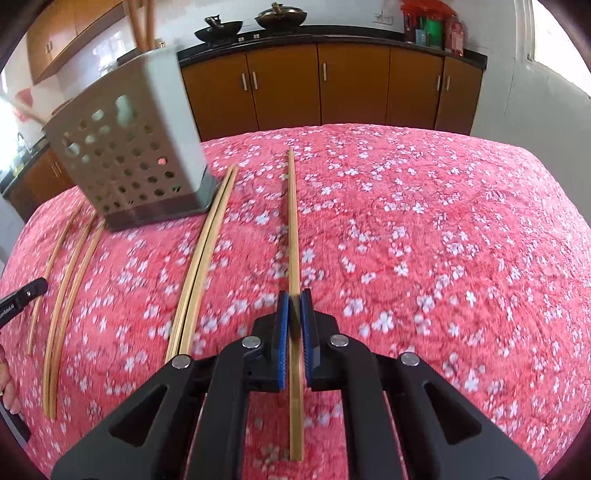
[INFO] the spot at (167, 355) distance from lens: 4in
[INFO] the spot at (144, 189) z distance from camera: 6in
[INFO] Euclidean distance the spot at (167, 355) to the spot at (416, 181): 10in
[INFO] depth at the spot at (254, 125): 48in
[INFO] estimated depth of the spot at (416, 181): 8in
